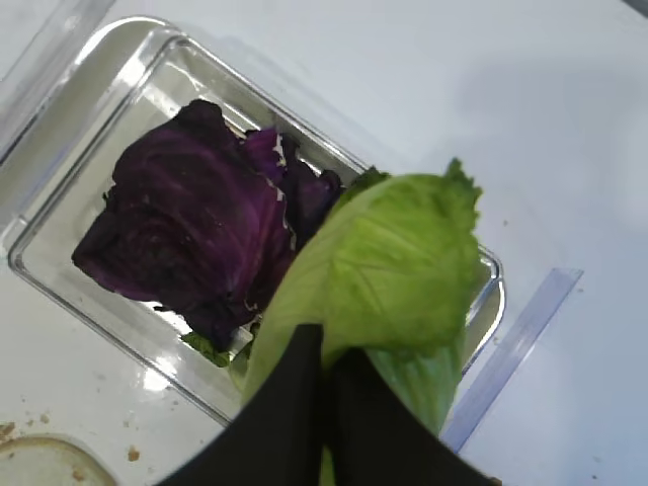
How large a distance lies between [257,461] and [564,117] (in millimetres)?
277

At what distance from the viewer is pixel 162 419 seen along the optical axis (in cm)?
27.0

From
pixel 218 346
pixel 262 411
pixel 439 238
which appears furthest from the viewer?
pixel 218 346

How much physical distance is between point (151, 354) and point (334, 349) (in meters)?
0.202

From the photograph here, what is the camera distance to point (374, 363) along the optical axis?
9.8cm

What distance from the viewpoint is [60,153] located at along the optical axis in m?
0.277

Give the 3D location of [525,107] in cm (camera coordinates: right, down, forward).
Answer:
(11.3, -6.8, 28.3)

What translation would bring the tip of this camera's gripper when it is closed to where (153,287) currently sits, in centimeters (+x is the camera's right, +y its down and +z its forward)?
(-8.3, -0.4, 11.9)

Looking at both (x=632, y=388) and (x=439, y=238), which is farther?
(x=632, y=388)

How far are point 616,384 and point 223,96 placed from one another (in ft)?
0.884

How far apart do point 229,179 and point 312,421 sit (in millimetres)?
161

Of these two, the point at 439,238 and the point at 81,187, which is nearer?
the point at 439,238

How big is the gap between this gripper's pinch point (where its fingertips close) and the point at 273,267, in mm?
115

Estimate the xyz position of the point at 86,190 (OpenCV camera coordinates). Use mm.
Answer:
(-133, -20, 276)

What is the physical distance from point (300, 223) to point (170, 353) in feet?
0.350

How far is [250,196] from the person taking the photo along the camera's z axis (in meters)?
0.228

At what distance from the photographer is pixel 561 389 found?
275mm

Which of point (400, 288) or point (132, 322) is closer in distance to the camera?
point (400, 288)

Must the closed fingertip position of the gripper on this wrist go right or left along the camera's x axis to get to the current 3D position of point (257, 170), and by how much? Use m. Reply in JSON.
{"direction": "left", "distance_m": 0.033}

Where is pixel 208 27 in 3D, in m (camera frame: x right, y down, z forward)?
(-0.068, -0.114, 0.283)

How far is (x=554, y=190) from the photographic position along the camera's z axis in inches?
11.05

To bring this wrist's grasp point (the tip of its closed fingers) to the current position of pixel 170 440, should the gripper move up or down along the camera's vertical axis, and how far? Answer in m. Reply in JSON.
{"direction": "down", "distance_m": 0.082}

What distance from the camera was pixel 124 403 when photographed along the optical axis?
0.271 metres

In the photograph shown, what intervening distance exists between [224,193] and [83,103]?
0.380 feet

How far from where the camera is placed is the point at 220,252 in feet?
0.744

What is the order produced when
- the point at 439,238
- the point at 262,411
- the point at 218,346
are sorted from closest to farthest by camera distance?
the point at 262,411, the point at 439,238, the point at 218,346

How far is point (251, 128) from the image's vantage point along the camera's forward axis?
0.274 metres
